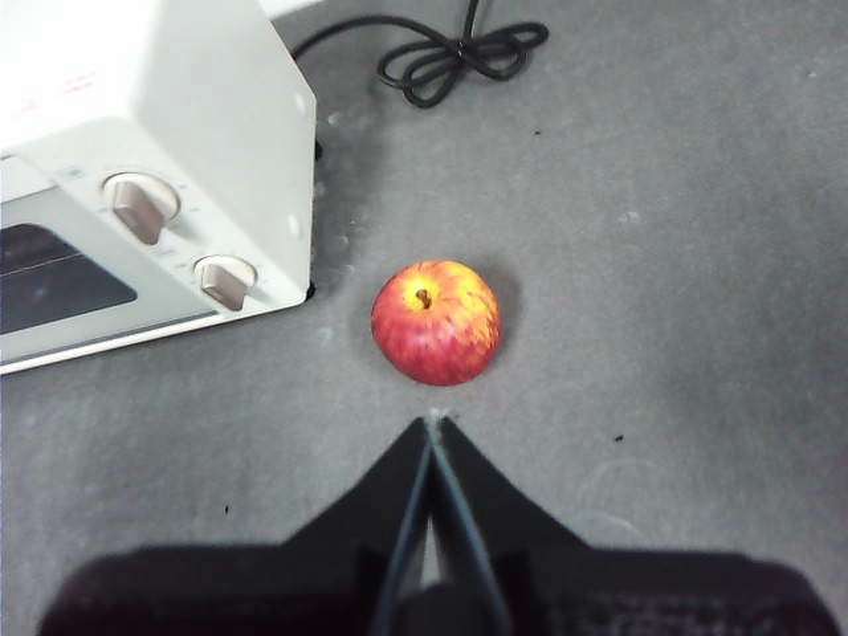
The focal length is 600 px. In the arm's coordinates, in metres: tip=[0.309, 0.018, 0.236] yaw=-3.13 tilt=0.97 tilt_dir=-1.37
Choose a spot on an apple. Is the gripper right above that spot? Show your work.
Apple: at (436, 322)
Spot straight below the gripper: (544, 587)
Gap right in the picture ≈ -0.041 m
Gap up in the picture ≈ 0.128 m
Picture right, in the arm's axes = (cos(yaw), sin(yaw)) = (cos(-3.13), sin(-3.13)) = (-1.000, -0.012)
Picture up, in the arm's axes = (-sin(yaw), cos(yaw)) = (0.012, -1.000)
Move = gap right · picture right + gap up · picture up = -0.041 · (-1.000, -0.012) + 0.128 · (0.012, -1.000) = (0.043, -0.128) m
Target = tip + move = (0.309, 0.018) + (0.043, -0.128) = (0.352, -0.110) m
Length of the move = √(0.043² + (-0.128)²) = 0.135 m
Lined up (within 0.02 m)? 0.135 ≥ 0.02, so no
